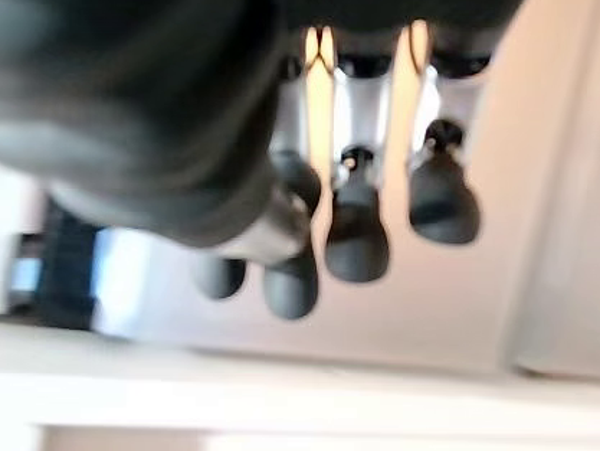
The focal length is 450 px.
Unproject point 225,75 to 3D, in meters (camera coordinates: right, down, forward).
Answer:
(-0.010, -0.019, 0.062)

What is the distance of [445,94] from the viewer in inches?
5.23

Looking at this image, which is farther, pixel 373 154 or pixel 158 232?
pixel 373 154

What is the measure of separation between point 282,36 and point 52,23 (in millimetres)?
32

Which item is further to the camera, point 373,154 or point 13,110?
point 373,154

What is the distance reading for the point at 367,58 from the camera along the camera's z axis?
14.1 cm

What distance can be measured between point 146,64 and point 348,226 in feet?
0.336

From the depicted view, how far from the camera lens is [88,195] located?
0.217 feet

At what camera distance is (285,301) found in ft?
0.418

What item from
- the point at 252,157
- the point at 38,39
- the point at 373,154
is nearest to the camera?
the point at 38,39

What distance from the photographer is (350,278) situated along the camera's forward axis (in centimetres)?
14.7

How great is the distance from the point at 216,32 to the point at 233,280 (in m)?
0.091

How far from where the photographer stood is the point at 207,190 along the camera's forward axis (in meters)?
0.071

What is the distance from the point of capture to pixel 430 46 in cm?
12.2

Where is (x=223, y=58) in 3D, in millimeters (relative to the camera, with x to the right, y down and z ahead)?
(-10, -21, 61)

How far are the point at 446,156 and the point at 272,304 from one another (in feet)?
0.225

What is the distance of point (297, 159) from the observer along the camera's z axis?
15.6cm

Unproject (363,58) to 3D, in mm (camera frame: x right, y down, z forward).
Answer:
(18, -48, 141)

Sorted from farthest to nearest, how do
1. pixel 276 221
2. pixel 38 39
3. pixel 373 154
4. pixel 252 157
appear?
pixel 373 154 > pixel 276 221 > pixel 252 157 > pixel 38 39

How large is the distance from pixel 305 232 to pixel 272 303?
0.025 meters

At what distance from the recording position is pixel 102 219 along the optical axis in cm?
7.2

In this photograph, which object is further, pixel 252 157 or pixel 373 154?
pixel 373 154

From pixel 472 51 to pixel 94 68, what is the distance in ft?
0.323
